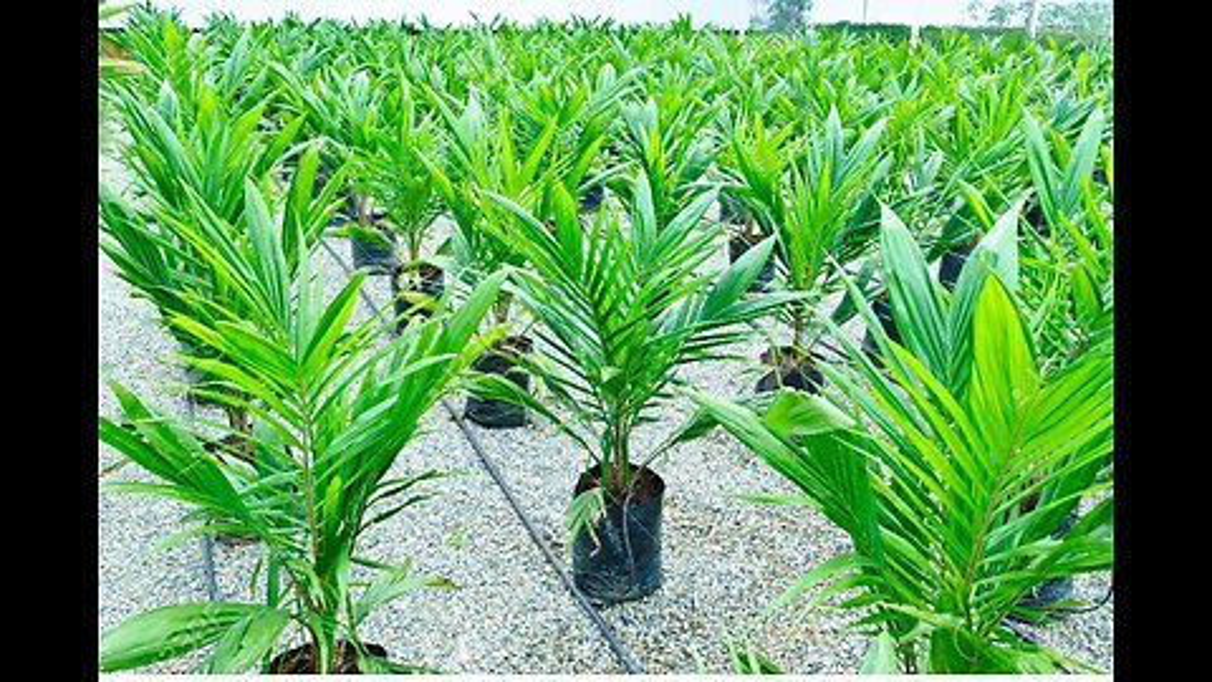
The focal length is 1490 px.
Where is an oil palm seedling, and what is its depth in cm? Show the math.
Pixel: (948, 471)
Endpoints: (943, 668), (1003, 218)
Size in the image = √((1003 - 943)² + (668 - 218)²) = 454 px
Physical size ≈ 84.8 cm
Depth = focal length · physical size / size in the image = 1490 · 84.8 / 454 = 278.3 cm
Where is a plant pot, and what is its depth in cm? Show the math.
Pixel: (622, 541)
Endpoints: (607, 602), (640, 468)
Size in the image = √((640 - 607)² + (602 - 468)²) = 138 px
Physical size ≈ 36.6 cm
Depth = focal length · physical size / size in the image = 1490 · 36.6 / 138 = 395.2 cm
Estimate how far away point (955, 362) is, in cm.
289.4
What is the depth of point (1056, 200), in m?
3.98
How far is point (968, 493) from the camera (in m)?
2.68
